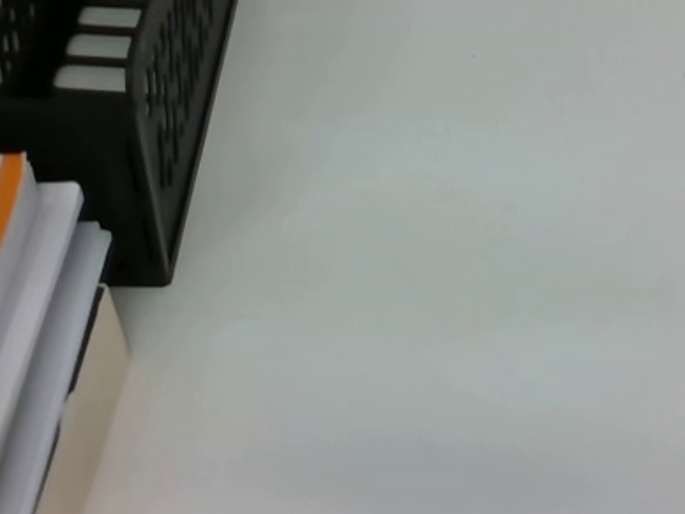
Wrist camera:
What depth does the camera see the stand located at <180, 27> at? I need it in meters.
0.428m.
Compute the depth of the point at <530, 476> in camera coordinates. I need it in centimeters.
37.0cm.
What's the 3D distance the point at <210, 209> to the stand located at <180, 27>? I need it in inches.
3.0in.
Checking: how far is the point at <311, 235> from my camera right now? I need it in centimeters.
44.4cm.
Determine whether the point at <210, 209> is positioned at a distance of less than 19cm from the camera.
No.
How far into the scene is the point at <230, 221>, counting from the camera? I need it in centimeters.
45.0cm.
